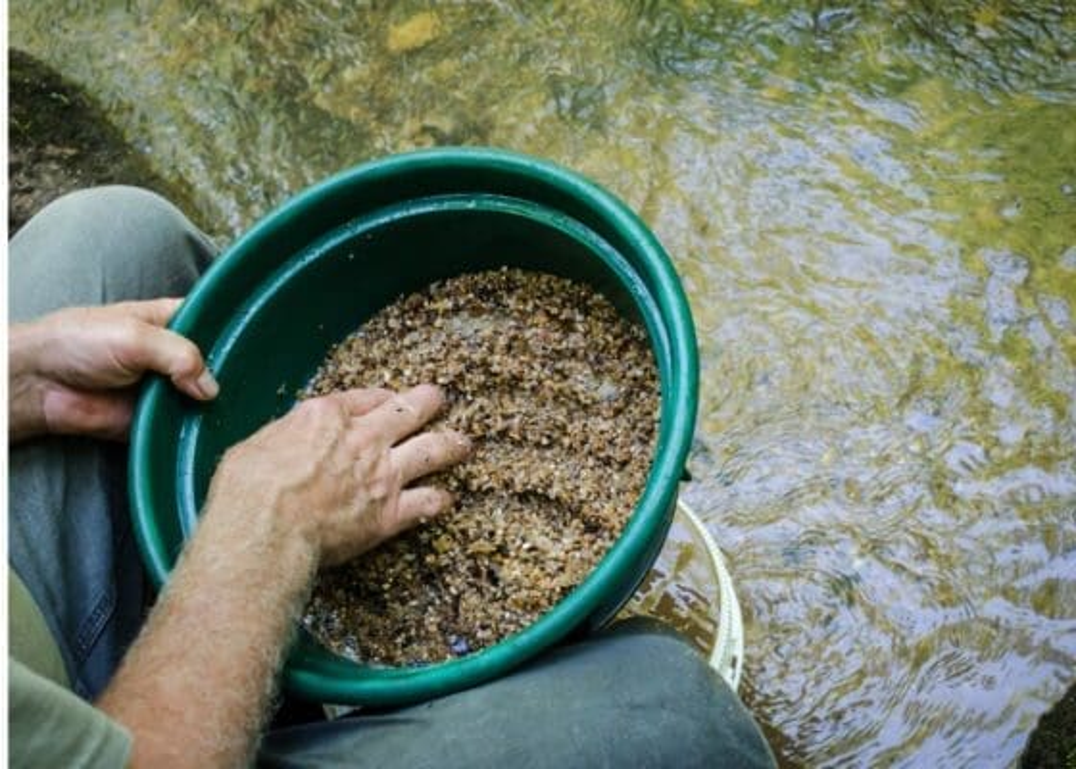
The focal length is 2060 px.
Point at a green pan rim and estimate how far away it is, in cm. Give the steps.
Pixel: (652, 495)
Edge pixels: (291, 691), (610, 195)
Size in pixels = sqrt((610 - 291)^2 + (691 - 195)^2) = 590 px
Actual size: about 35.0 cm
Depth = focal length * actual size / size in pixels = 2060 * 35.0 / 590 = 122.2 cm
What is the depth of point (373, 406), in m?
1.380
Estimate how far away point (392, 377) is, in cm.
141.3
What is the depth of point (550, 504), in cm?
135.6
